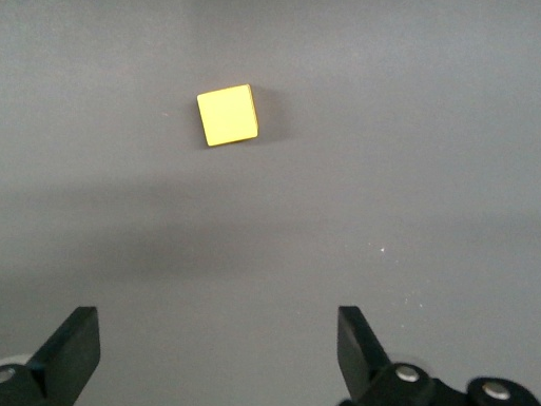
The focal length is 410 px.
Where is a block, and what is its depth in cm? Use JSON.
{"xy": [226, 109], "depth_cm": 38.6}
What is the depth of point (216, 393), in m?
0.516
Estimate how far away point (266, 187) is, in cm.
45.2
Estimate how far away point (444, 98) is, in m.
0.421
